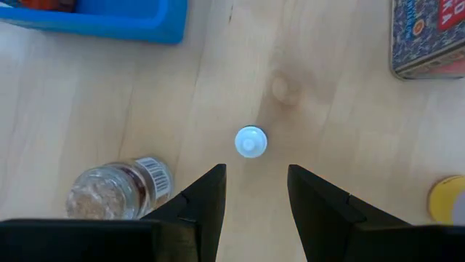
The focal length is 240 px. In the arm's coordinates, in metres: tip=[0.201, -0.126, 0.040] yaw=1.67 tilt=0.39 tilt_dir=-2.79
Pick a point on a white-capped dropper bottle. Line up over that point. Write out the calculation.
White-capped dropper bottle: at (250, 142)
Spot straight below the gripper: (257, 163)
Offset right in the picture ≈ -0.003 m
Offset up in the picture ≈ 0.015 m
Picture right, in the arm's axes = (cos(yaw), sin(yaw)) = (cos(1.67), sin(1.67)) = (-0.099, 0.995)
Picture up, in the arm's axes = (-sin(yaw), cos(yaw)) = (-0.995, -0.099)
Move = offset right × picture right + offset up × picture up = -0.003 × (-0.099, 0.995) + 0.015 × (-0.995, -0.099) = (-0.015, -0.004) m
Target = tip + move = (0.201, -0.126) + (-0.015, -0.004) = (0.186, -0.130) m
Distance to move = √((-0.015)² + (-0.004)²) = 0.016 m
Lined up before the move (within 0.02 m)? 0.016 < 0.02, so yes
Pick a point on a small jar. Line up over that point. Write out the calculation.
Small jar: at (119, 191)
Spot straight below the gripper: (257, 163)
Offset right in the picture ≈ -0.070 m
Offset up in the picture ≈ -0.010 m
Picture right, in the arm's axes = (cos(yaw), sin(yaw)) = (cos(1.67), sin(1.67)) = (-0.099, 0.995)
Picture up, in the arm's axes = (-sin(yaw), cos(yaw)) = (-0.995, -0.099)
Move = offset right × picture right + offset up × picture up = -0.070 × (-0.099, 0.995) + (-0.010) × (-0.995, -0.099) = (0.017, -0.069) m
Target = tip + move = (0.201, -0.126) + (0.017, -0.069) = (0.218, -0.195) m
Distance to move = √(0.017² + (-0.069)²) = 0.071 m
Lined up before the move (within 0.02 m)? 0.071 ≥ 0.02, so no
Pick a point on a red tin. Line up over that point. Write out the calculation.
Red tin: at (429, 36)
Spot straight below the gripper: (257, 163)
Offset right in the picture ≈ 0.084 m
Offset up in the picture ≈ 0.066 m
Picture right, in the arm's axes = (cos(yaw), sin(yaw)) = (cos(1.67), sin(1.67)) = (-0.099, 0.995)
Picture up, in the arm's axes = (-sin(yaw), cos(yaw)) = (-0.995, -0.099)
Move = offset right × picture right + offset up × picture up = 0.084 × (-0.099, 0.995) + 0.066 × (-0.995, -0.099) = (-0.074, 0.077) m
Target = tip + move = (0.201, -0.126) + (-0.074, 0.077) = (0.127, -0.049) m
Distance to move = √((-0.074)² + 0.077²) = 0.107 m
Lined up before the move (within 0.02 m)? 0.107 ≥ 0.02, so no
